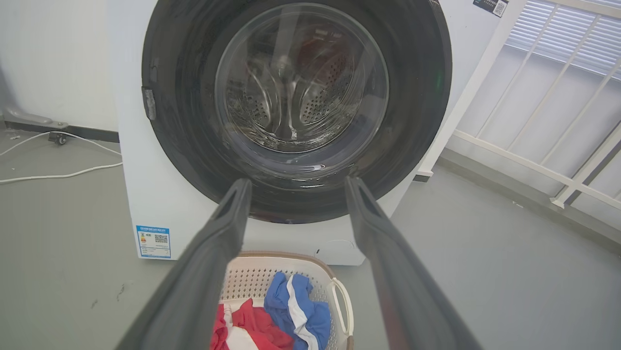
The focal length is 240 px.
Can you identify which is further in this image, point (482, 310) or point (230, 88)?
point (482, 310)

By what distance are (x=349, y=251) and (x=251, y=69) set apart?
53.1 centimetres

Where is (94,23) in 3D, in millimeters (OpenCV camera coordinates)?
(-721, -490, 755)

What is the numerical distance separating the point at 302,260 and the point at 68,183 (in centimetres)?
81.9

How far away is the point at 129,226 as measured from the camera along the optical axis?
676 millimetres

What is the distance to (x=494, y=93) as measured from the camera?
152.1 cm

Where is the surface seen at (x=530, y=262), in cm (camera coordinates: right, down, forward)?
(96.2, 40.6, 98.5)

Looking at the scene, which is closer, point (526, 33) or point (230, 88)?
point (230, 88)

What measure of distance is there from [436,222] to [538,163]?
1.036 metres

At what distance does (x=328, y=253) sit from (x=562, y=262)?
1197 millimetres

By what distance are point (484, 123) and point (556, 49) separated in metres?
0.543

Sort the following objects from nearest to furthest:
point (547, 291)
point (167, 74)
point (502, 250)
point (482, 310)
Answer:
1. point (167, 74)
2. point (482, 310)
3. point (547, 291)
4. point (502, 250)

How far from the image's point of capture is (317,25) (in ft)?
1.210

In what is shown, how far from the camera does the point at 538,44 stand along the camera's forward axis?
1.295m

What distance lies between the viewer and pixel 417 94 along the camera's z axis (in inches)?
15.75

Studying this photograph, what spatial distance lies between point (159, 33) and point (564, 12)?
192.0 cm

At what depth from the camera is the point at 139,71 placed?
353mm

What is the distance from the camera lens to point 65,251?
1.869 feet

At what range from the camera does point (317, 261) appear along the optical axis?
21.77 inches

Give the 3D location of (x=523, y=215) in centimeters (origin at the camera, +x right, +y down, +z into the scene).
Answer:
(124.3, 26.6, 132.6)

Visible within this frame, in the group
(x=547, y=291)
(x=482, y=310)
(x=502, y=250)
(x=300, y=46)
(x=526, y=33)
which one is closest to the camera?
(x=300, y=46)

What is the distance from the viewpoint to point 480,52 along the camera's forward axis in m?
0.412
